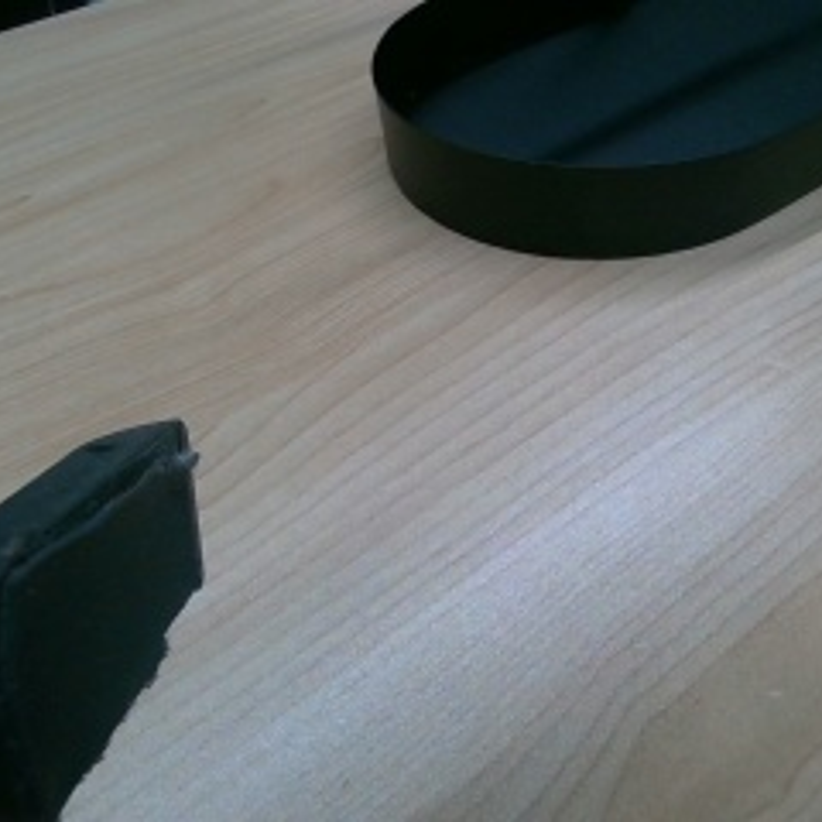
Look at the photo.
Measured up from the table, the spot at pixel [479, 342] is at 0.00 m.
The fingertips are 0.05 m off the table.
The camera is 0.14 m above the table.
